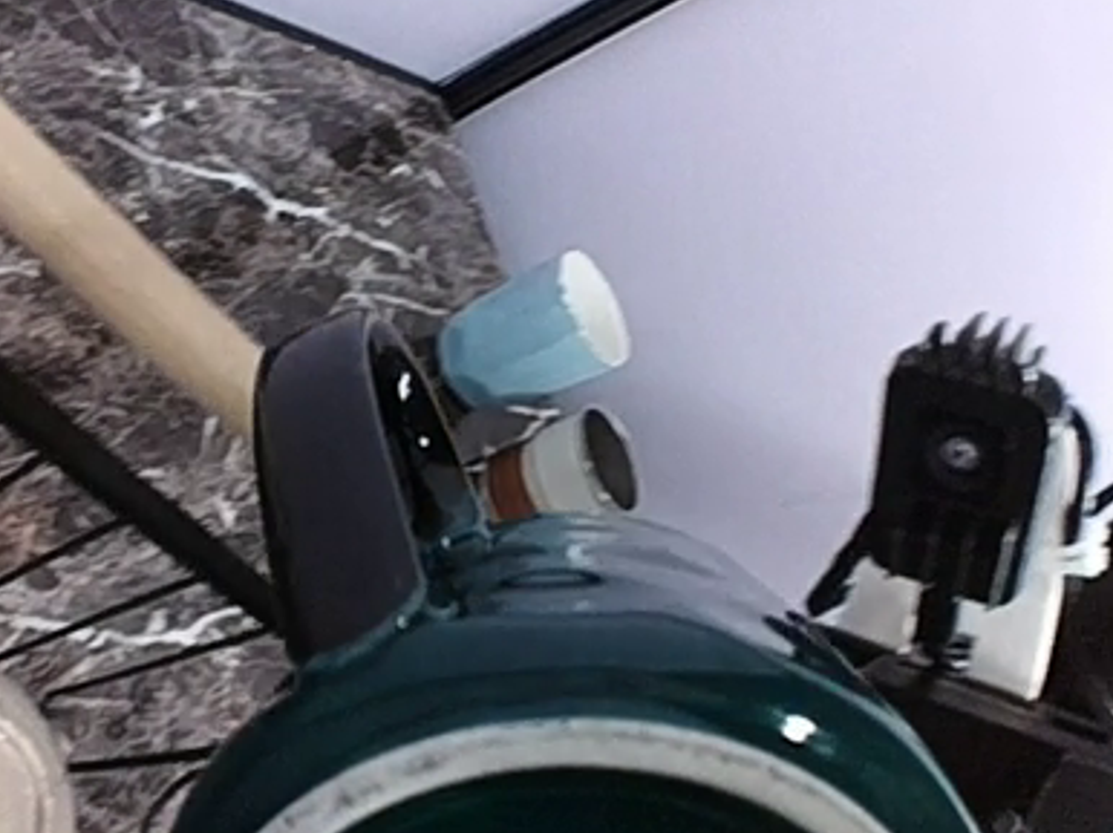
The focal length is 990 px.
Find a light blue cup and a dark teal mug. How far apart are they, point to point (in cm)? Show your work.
Light blue cup: pixel (549, 327), depth ≈ 62.0 cm
Dark teal mug: pixel (566, 799), depth ≈ 6.8 cm
Difference across the image ≈ 6.0 cm
Depth difference = 62.0 - 6.8 = 55.2 cm
Distance = sqrt(difference across the image^2 + depth difference^2) = sqrt(6.0^2 + 55.2^2) = 55.5 cm
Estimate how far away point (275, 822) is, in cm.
6.8
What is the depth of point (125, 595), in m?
0.38
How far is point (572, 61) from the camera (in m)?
0.88
